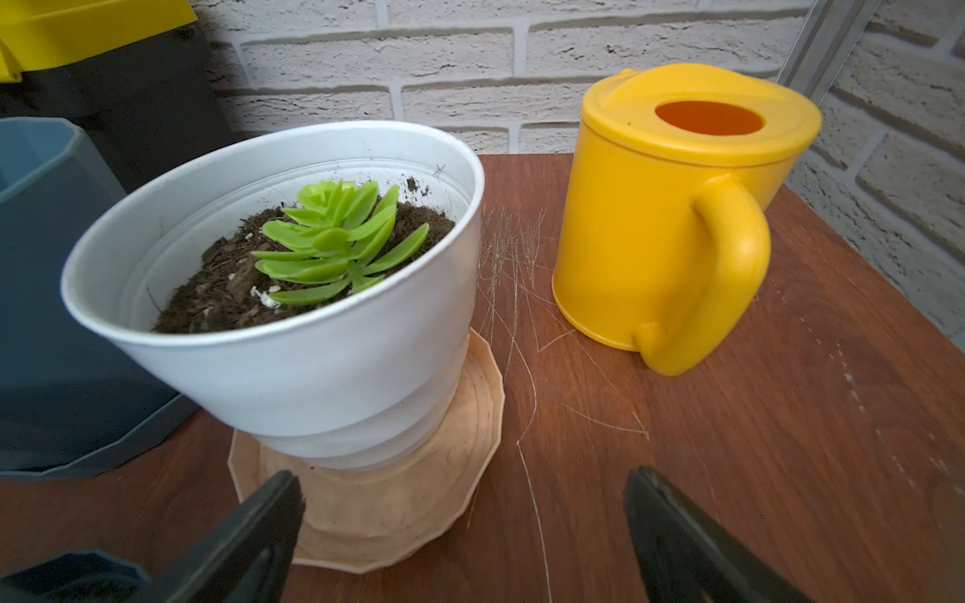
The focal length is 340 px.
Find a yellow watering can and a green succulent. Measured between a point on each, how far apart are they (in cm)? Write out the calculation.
Yellow watering can: at (695, 136), depth ≈ 13.2 cm
Green succulent: at (336, 235), depth ≈ 11.5 cm
Offset in the image plane ≈ 13.9 cm
Depth offset = 13.2 − 11.5 = 1.7 cm
Straight-line distance = √(offset in the image plane² + depth offset²) = √(13.9² + 1.7²) = 14.0 cm
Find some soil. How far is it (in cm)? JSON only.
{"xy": [212, 304], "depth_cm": 11.7}
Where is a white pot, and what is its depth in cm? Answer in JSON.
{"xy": [336, 382], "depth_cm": 8.8}
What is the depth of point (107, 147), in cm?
25.8
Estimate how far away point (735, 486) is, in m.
0.154
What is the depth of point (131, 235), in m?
0.113
